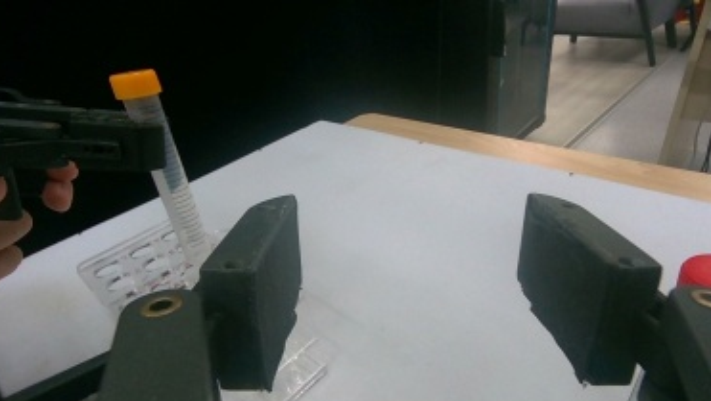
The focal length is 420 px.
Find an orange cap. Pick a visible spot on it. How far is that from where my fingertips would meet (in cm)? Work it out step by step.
Where the fingertips would meet: pixel (414, 254), depth ≈ 11.2 cm
Orange cap: pixel (135, 83), depth ≈ 20.1 cm
Forward = object depth - fingertip depth = 20.1 - 11.2 = 8.9 cm
Right of the fingertips ≈ -12.8 cm
Down from the fingertips ≈ -7.8 cm
Total distance = sqrt(forward^2 + right^2 + down^2) = sqrt(8.9^2 + (-12.8)^2 + (-7.8)^2) = 17.4 cm
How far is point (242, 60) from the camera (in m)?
1.111
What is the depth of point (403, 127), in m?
0.662
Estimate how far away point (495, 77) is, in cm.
155.9
